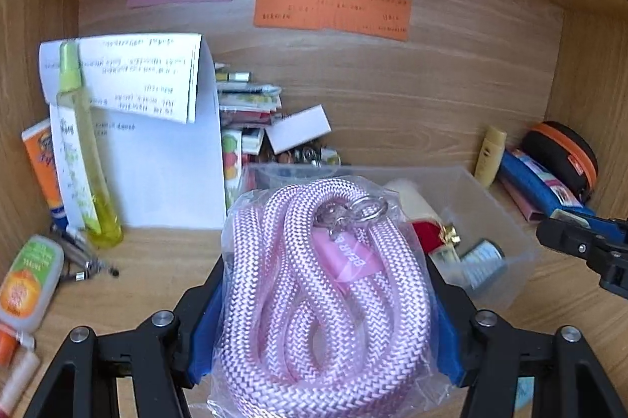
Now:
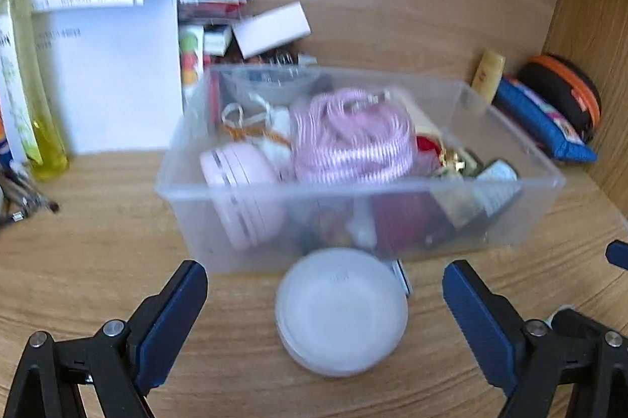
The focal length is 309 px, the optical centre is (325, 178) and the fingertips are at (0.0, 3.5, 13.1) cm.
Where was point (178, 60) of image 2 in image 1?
[221, 159]
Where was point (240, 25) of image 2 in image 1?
[272, 127]
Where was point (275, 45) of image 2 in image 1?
[302, 143]
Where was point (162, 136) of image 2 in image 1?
[208, 219]
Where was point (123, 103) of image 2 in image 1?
[174, 191]
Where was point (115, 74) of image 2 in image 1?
[167, 167]
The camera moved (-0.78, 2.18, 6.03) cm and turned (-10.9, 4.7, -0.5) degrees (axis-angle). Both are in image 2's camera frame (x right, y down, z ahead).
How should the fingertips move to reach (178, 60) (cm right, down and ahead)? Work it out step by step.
In image 1: (221, 159)
Lens distortion: too large to triangulate
Depth ≈ 22.1 cm
Right of the camera ≈ -12.1 cm
Down from the camera ≈ -9.7 cm
Offset = (right, down, depth) - fingertips = (-12.1, -9.7, 22.1) - (0.0, 3.5, 13.1) = (-12.1, -13.2, 9.0) cm
Would the fingertips close on that exact spot? no
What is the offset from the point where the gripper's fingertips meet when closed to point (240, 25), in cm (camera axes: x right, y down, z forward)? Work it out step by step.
In image 1: (272, 127)
Lens distortion: too large to triangulate
Depth ≈ 26.5 cm
Right of the camera ≈ -8.2 cm
Down from the camera ≈ -14.9 cm
Offset = (right, down, depth) - fingertips = (-8.2, -14.9, 26.5) - (0.0, 3.5, 13.1) = (-8.2, -18.4, 13.4) cm
Would the fingertips close on that exact spot? no
